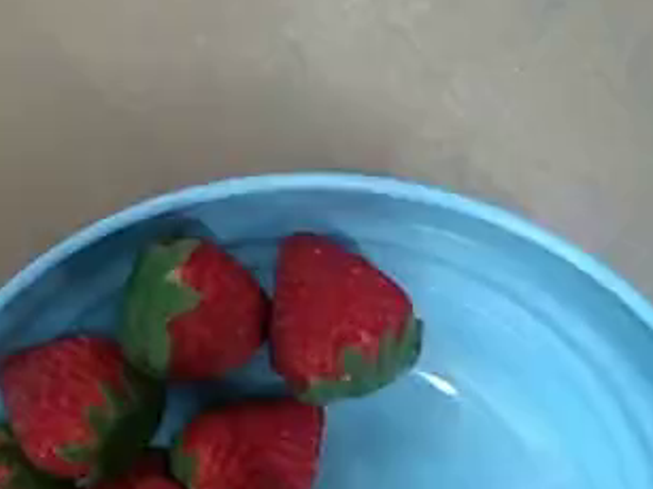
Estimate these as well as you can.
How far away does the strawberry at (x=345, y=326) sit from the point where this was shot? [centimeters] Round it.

16 cm from the camera.

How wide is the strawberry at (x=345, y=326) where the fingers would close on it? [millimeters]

Just about 29 mm.

